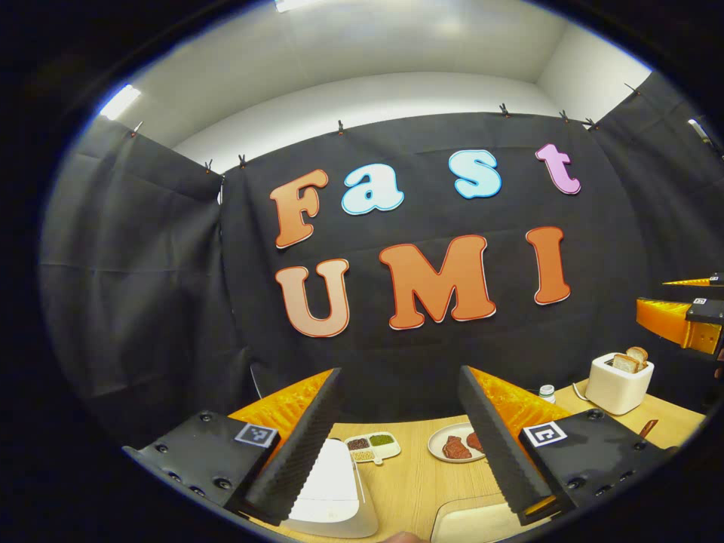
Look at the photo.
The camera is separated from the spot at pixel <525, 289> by 66.8cm.
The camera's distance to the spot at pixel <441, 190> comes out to 78.0cm.
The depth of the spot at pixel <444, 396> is 72.0cm.
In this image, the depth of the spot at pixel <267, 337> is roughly 98.9cm.
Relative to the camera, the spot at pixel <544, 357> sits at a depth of 61.5cm.
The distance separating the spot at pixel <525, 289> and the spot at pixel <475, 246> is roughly 24.0cm.
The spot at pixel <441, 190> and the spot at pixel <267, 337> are 98.8cm apart.
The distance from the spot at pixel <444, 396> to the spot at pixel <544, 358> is 39.7cm.
